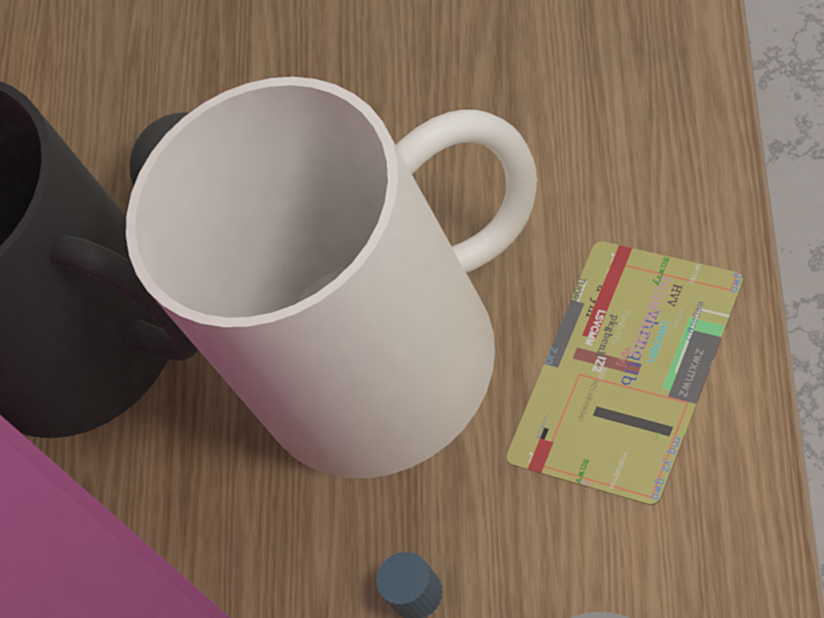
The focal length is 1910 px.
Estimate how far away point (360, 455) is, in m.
0.622
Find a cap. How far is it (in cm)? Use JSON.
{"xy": [409, 585], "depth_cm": 59.8}
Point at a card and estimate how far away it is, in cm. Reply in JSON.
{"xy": [626, 372], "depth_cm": 62.7}
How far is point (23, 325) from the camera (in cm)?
61.7
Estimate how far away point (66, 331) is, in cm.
63.1
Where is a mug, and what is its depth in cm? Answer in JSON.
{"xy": [288, 231], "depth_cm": 64.7}
